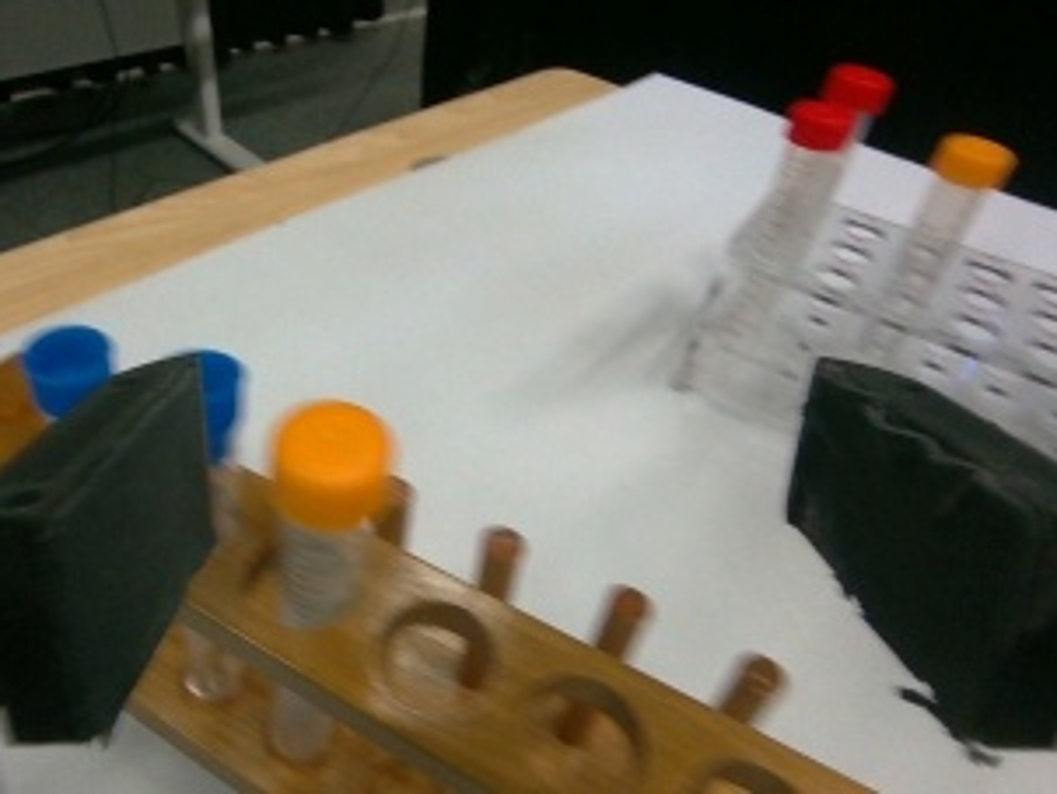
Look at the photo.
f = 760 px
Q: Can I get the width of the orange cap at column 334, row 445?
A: Around 0.019 metres.
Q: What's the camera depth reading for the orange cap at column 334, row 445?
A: Around 0.126 metres.
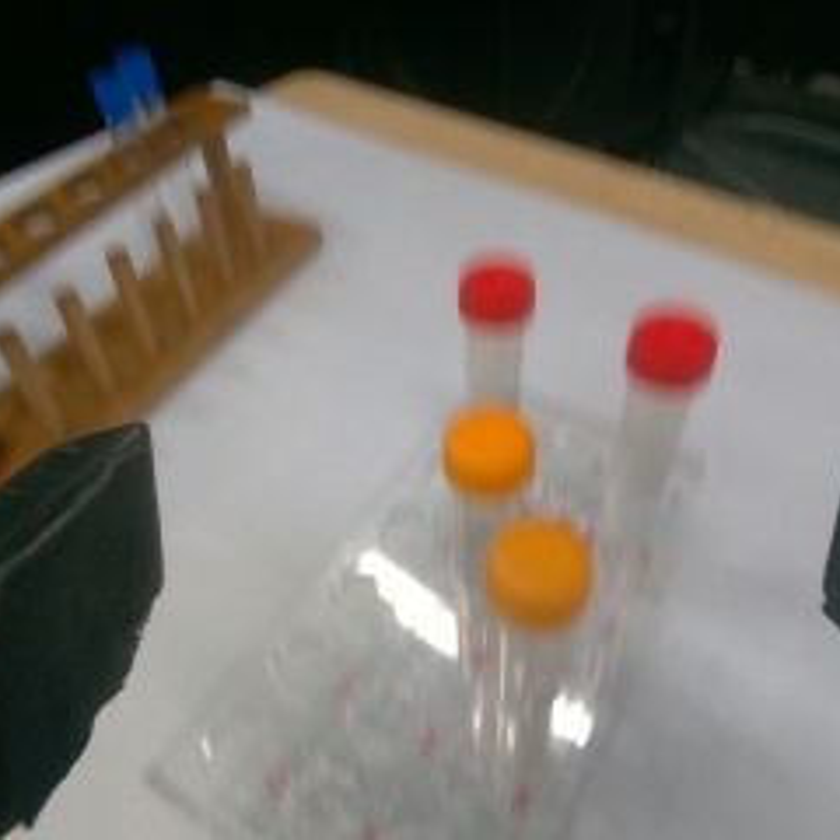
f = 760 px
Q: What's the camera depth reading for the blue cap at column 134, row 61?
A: Around 0.348 metres.
